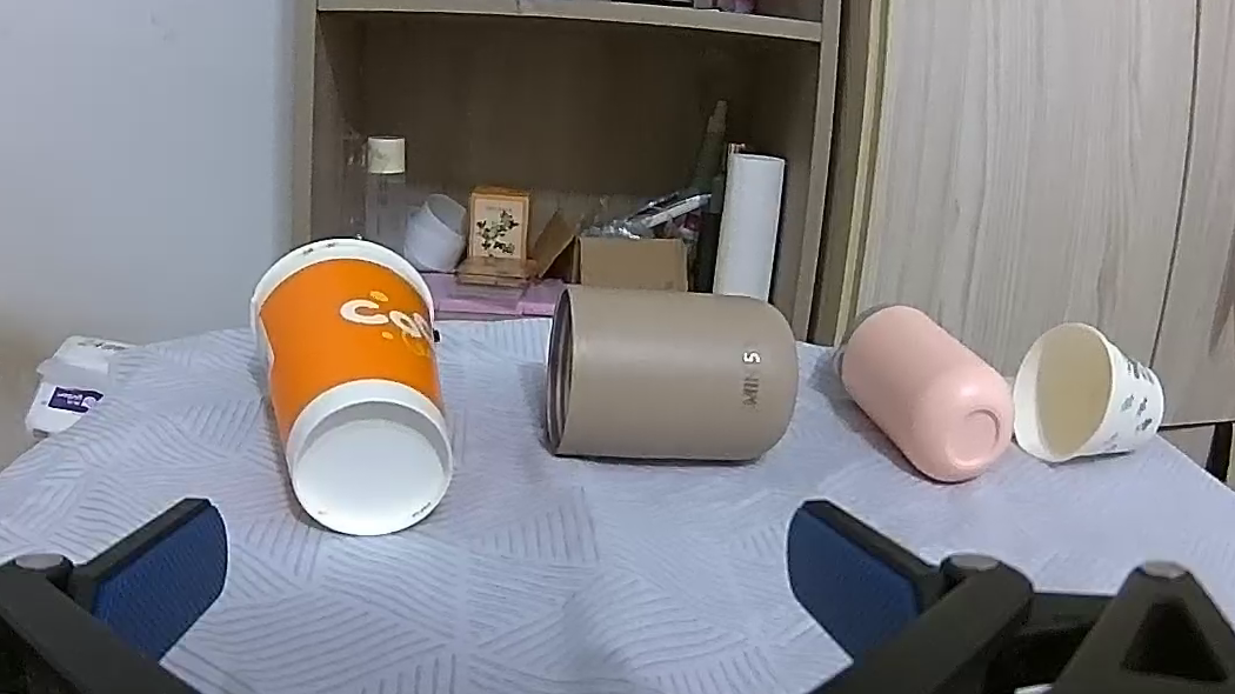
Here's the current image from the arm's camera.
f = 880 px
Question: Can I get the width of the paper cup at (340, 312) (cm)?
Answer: Approximately 6.6 centimetres.

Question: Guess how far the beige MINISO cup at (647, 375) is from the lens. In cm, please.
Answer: I'd say 36.1 centimetres.

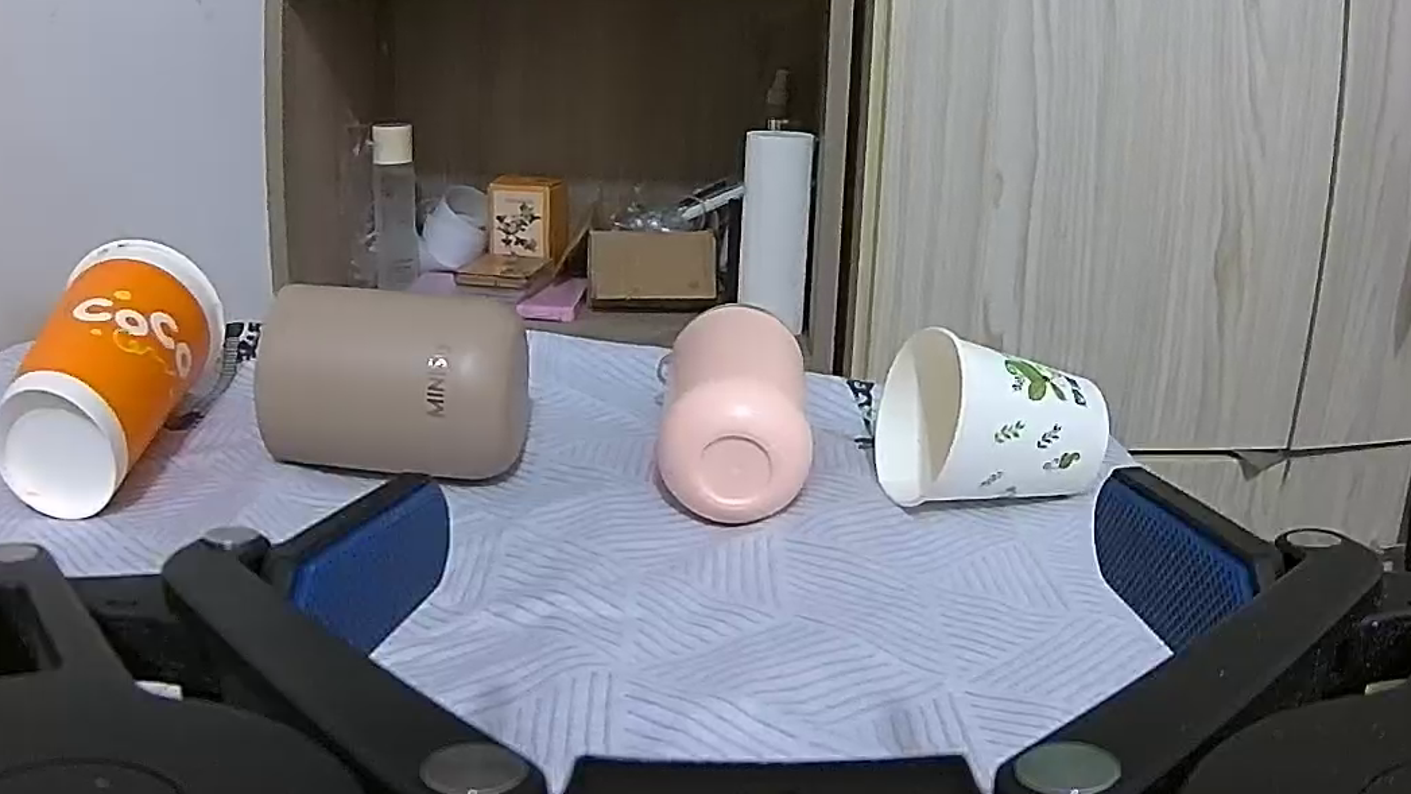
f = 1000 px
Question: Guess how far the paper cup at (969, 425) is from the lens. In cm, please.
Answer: I'd say 36.7 centimetres.

